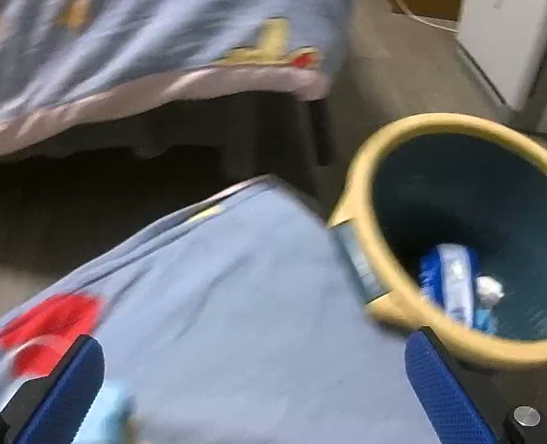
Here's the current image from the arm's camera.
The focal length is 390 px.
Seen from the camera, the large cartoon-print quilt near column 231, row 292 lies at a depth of 28.0 cm.
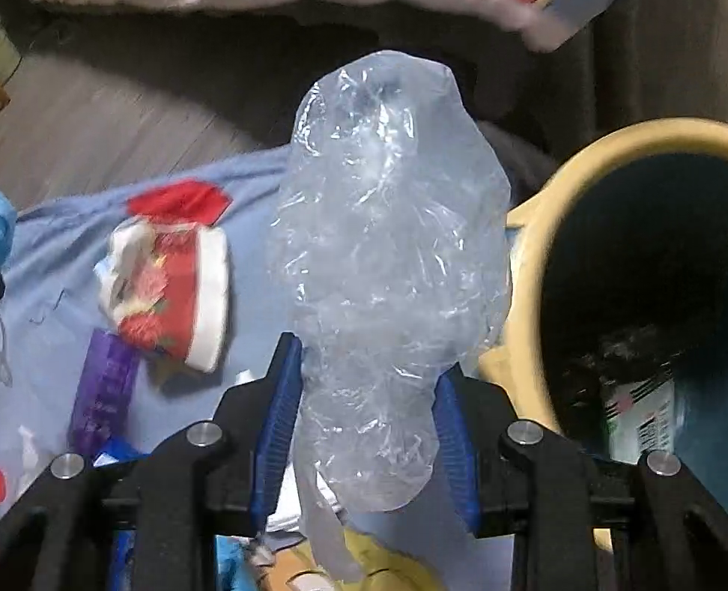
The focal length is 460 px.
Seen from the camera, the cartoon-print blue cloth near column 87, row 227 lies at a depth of 32.9 cm.
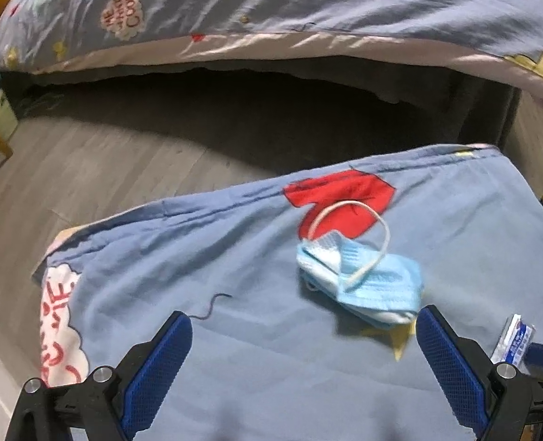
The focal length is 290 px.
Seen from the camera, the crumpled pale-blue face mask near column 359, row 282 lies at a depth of 17.2 cm.
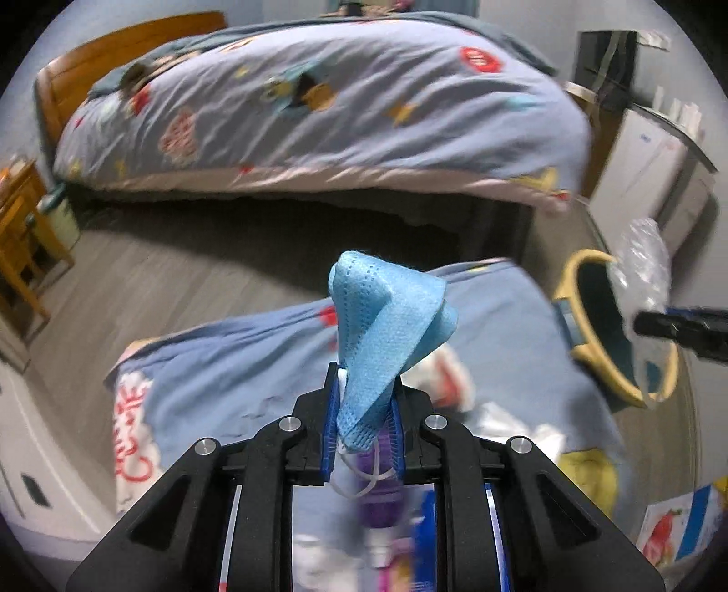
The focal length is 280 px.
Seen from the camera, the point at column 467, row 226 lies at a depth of 47.8 cm.
